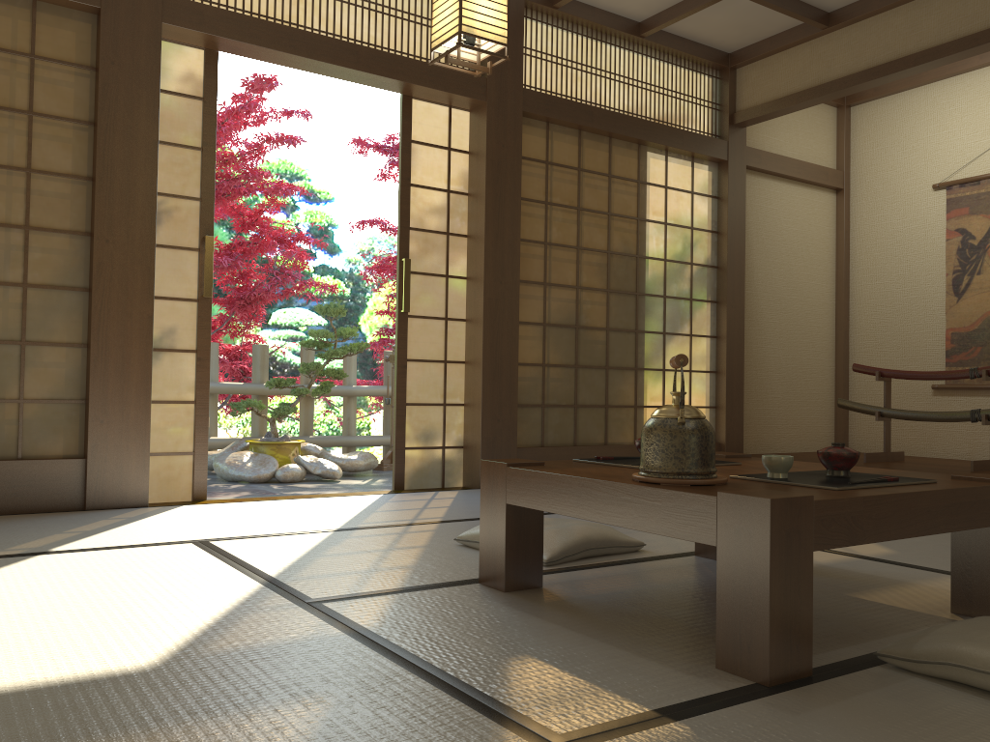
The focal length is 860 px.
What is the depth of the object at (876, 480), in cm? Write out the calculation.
Edge pixels: (853, 482), (899, 478)
True size ≈ 10.8 cm
Size in pixels = √((899 - 853)² + (482 - 478)²) = 46 px
Depth = focal length × true size / size in pixels = 860 × 10.8 / 46 = 201.9 cm
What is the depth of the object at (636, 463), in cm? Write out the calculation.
Edge pixels: (580, 462), (740, 462)
True size ≈ 47.4 cm
Size in pixels = 740 - 580 = 160 px
Depth = focal length × true size / size in pixels = 860 × 47.4 / 160 = 254.8 cm
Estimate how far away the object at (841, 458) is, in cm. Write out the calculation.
Edge pixels: (817, 454), (860, 454)
True size ≈ 10.7 cm
Size in pixels = 860 - 817 = 43 px
Depth = focal length × true size / size in pixels = 860 × 10.7 / 43 = 214.0 cm
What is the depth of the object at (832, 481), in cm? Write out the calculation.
Edge pixels: (735, 475), (935, 482)
True size ≈ 48.9 cm
Size in pixels = √((935 - 735)² + (482 - 475)²) = 200 px
Depth = focal length × true size / size in pixels = 860 × 48.9 / 200 = 210.3 cm
